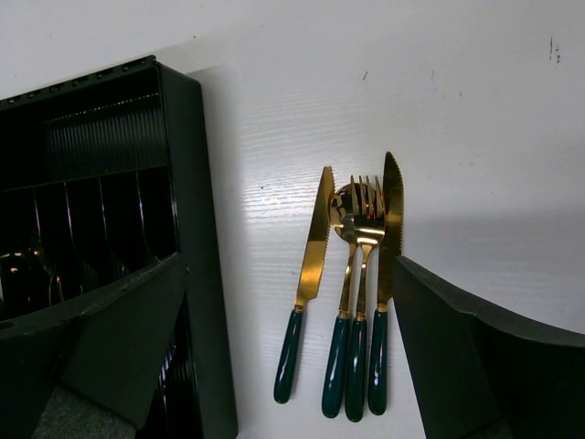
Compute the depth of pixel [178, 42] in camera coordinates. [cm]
31.3 centimeters.
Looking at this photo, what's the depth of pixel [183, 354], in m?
0.325 meters.
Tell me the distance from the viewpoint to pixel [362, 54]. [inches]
10.3 inches.
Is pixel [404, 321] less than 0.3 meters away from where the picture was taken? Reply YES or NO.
YES.
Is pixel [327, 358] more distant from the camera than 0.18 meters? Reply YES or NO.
YES.
